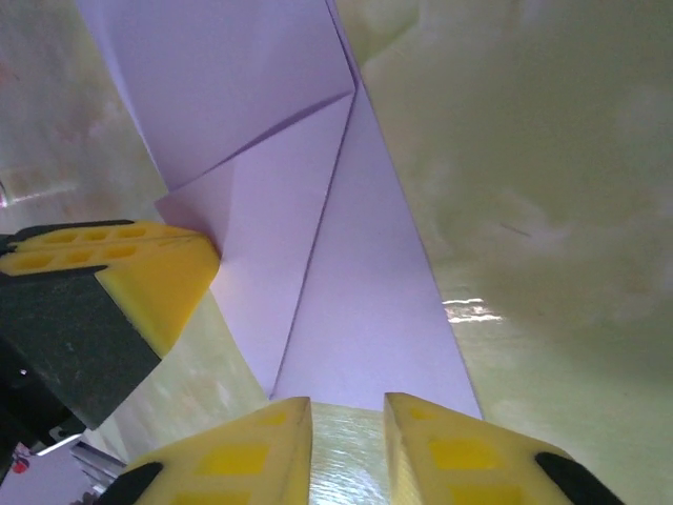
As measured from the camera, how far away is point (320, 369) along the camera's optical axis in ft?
0.511

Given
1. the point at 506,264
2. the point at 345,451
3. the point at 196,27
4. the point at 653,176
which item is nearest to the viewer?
the point at 653,176

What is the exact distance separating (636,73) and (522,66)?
0.061 feet

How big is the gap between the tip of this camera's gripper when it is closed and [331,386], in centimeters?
6.4

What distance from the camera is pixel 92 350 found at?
0.123 meters

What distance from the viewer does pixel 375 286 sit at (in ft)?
0.401

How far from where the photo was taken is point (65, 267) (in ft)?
0.402

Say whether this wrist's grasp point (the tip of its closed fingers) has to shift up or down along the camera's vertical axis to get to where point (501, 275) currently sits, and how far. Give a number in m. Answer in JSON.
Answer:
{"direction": "up", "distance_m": 0.031}

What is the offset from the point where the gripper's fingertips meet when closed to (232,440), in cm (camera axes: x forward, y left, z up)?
(-2.1, 2.0, 0.4)

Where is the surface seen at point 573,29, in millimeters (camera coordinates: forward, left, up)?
(71, -41, 39)

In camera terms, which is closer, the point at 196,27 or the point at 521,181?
the point at 521,181

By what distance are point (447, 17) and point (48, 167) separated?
0.248m

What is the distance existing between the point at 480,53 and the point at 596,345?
6.8 centimetres

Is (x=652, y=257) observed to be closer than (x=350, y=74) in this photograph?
Yes

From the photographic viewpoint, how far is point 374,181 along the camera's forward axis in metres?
0.108

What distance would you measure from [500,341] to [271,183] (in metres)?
0.082

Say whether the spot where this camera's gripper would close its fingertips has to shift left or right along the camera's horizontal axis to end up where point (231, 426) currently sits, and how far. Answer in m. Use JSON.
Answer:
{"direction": "left", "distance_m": 0.022}

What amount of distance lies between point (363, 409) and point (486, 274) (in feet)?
0.255

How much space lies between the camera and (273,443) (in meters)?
0.070

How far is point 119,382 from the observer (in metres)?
0.130

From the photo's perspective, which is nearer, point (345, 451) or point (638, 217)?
point (638, 217)

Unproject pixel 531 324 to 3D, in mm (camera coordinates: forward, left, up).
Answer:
(97, -46, -17)

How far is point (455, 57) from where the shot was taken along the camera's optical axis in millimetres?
84

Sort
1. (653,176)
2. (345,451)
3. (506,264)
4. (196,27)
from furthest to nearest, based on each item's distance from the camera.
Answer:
(345,451) → (196,27) → (506,264) → (653,176)

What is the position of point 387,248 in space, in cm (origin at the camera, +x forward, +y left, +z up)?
(11.4, -1.3, 0.1)

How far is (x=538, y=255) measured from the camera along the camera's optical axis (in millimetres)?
90

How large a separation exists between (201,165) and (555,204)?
117 millimetres
